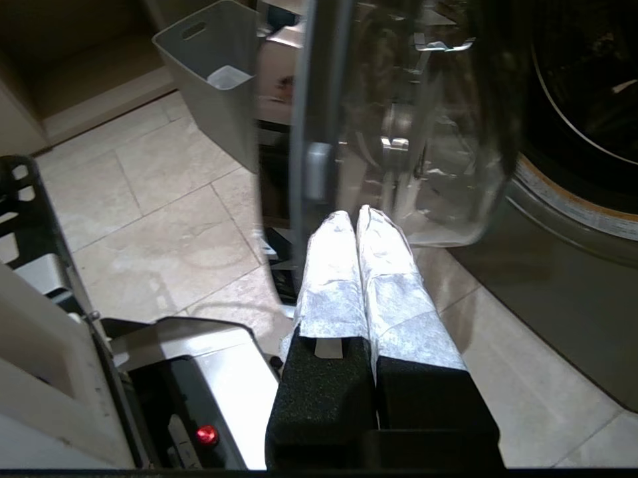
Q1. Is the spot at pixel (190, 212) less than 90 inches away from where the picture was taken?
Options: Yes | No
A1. Yes

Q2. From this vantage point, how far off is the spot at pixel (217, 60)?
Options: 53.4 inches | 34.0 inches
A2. 53.4 inches

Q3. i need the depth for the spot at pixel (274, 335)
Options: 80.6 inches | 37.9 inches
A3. 37.9 inches

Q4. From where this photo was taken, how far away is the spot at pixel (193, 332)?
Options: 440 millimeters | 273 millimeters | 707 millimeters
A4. 707 millimeters

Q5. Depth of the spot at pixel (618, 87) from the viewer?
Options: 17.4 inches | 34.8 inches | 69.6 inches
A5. 34.8 inches

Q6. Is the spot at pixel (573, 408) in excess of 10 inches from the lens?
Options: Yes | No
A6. Yes

